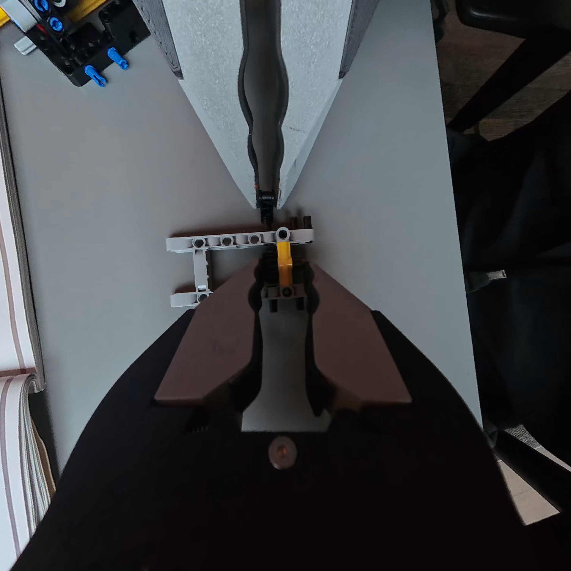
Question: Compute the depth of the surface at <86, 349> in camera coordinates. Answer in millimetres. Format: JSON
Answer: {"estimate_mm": 135}

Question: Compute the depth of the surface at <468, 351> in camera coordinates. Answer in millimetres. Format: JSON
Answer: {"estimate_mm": 184}

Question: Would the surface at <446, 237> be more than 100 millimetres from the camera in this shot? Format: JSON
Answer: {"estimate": true}

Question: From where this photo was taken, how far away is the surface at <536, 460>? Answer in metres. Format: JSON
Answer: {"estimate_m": 0.319}

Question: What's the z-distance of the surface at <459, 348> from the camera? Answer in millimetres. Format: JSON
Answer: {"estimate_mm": 183}

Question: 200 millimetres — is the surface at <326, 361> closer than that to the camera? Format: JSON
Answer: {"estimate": true}

